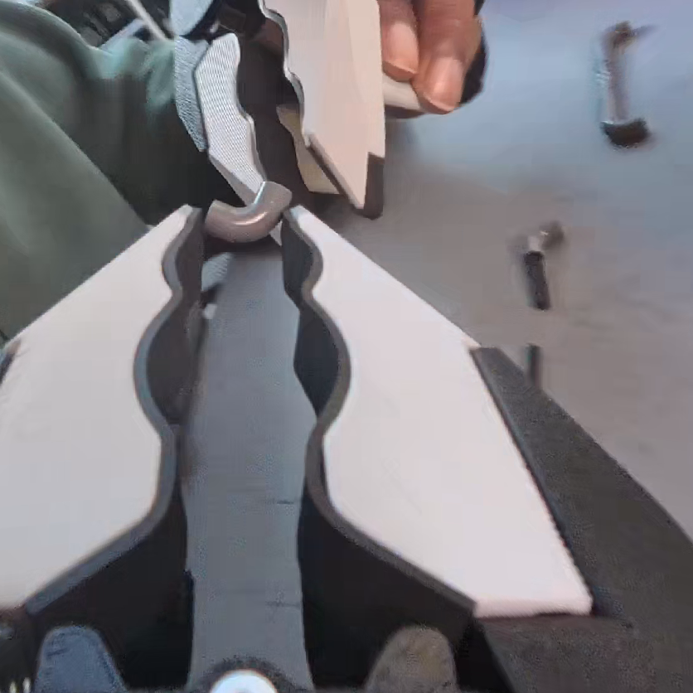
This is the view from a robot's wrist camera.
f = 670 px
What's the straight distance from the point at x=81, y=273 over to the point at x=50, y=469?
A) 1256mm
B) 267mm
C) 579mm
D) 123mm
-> B) 267mm
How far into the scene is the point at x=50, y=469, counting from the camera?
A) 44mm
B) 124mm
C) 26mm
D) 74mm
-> D) 74mm
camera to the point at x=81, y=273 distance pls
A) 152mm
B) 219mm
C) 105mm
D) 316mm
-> D) 316mm
